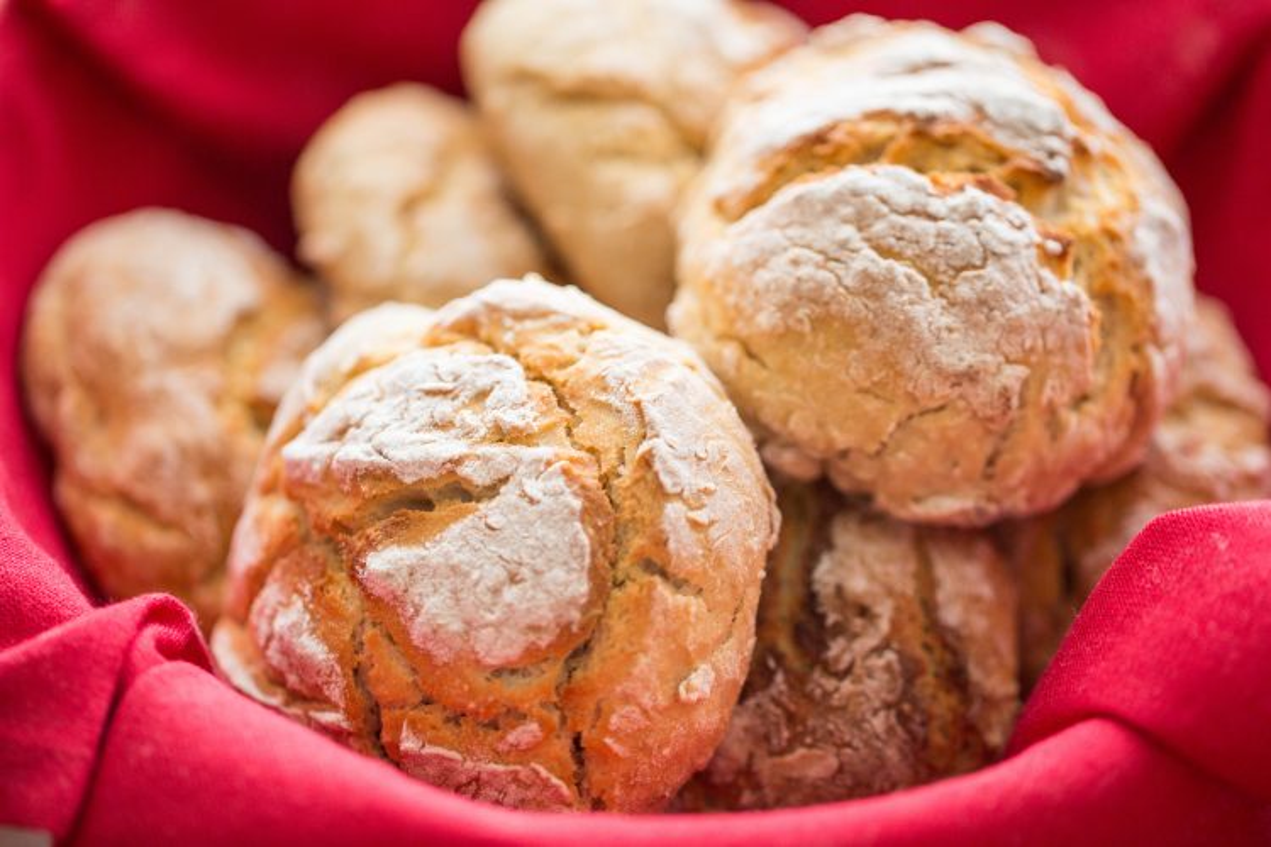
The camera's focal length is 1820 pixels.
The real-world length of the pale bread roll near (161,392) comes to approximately 3.3 inches.
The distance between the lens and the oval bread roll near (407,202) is 16.5 inches.
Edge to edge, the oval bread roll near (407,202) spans 2.4 inches.
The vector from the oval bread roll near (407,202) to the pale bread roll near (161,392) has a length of 2.8 inches.
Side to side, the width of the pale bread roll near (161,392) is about 2.2 inches.
